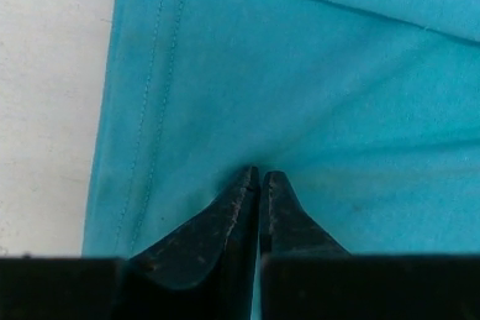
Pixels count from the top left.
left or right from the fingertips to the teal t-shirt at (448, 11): right
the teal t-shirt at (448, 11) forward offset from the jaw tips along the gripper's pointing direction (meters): 0.030
